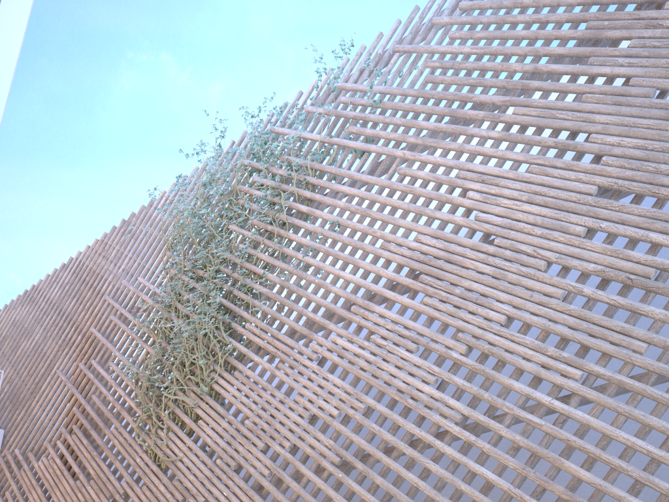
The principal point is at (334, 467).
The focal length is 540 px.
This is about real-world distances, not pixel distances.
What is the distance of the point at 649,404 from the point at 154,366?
2.65 meters

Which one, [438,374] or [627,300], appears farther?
[438,374]

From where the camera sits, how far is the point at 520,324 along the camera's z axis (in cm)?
331

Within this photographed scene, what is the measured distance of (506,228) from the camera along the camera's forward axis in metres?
2.10

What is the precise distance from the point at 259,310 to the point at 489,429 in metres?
1.27

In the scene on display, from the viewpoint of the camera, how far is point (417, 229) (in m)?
2.34

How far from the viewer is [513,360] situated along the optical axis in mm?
1906

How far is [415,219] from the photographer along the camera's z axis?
2.45 meters

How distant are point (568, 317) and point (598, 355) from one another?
1.29m

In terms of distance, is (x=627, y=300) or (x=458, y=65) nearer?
(x=627, y=300)

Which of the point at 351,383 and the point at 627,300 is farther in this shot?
the point at 351,383

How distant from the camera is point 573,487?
173 cm

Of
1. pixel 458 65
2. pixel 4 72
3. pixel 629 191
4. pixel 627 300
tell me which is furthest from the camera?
pixel 458 65

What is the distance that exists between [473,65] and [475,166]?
0.59m

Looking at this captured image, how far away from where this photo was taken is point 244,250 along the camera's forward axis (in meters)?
2.93

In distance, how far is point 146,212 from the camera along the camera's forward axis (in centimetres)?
393

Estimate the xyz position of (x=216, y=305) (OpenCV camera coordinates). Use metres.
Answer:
(-0.67, -0.91, 3.03)

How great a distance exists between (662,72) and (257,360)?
1933 millimetres

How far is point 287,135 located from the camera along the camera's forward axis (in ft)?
9.60

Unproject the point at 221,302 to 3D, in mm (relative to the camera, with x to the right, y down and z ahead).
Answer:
(-629, -911, 2983)

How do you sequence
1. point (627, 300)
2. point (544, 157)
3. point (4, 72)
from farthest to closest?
point (544, 157), point (627, 300), point (4, 72)

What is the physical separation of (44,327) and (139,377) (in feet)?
5.59

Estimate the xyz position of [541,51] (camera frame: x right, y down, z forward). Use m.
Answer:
(0.87, -1.74, 2.25)
